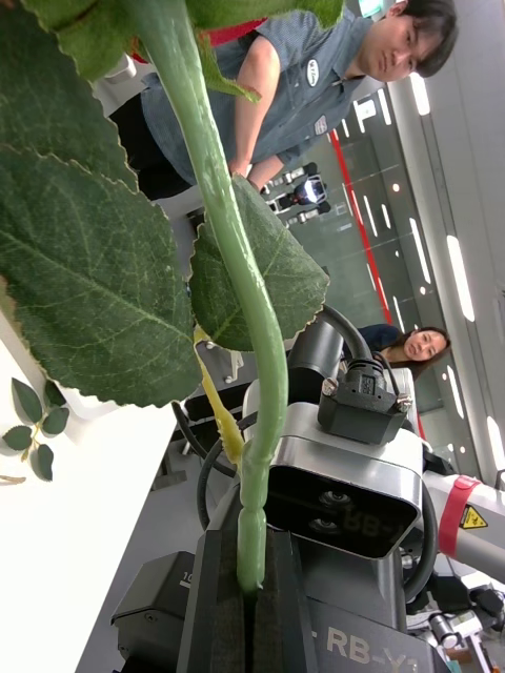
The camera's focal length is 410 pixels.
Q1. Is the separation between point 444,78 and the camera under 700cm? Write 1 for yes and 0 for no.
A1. 1

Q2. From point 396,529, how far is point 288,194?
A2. 431.7cm.

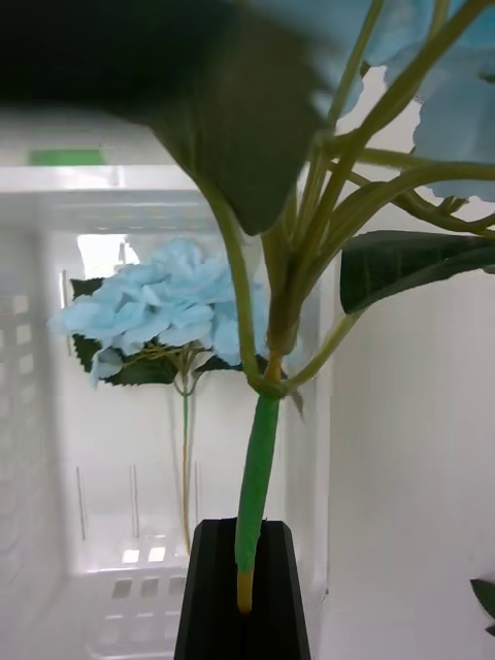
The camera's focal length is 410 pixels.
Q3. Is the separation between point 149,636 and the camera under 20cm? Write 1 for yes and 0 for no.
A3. 0

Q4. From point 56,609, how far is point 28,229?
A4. 32.7cm.

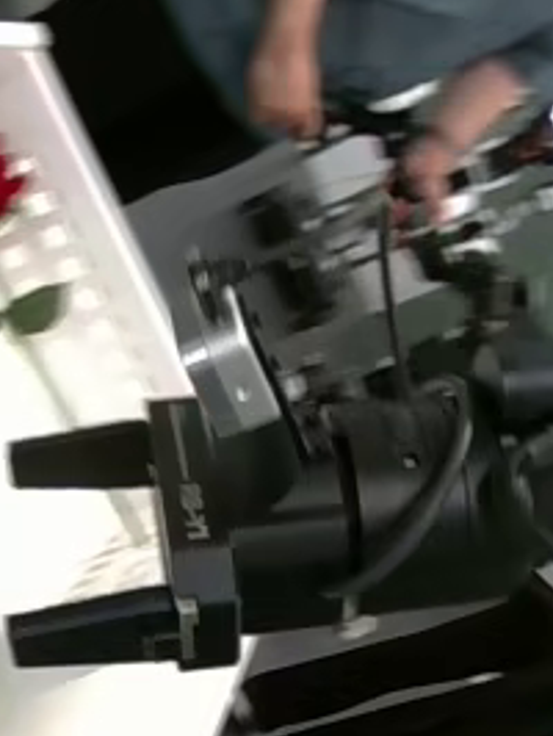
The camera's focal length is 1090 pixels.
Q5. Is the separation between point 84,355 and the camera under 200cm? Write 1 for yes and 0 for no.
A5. 1

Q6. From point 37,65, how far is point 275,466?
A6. 49.3cm.

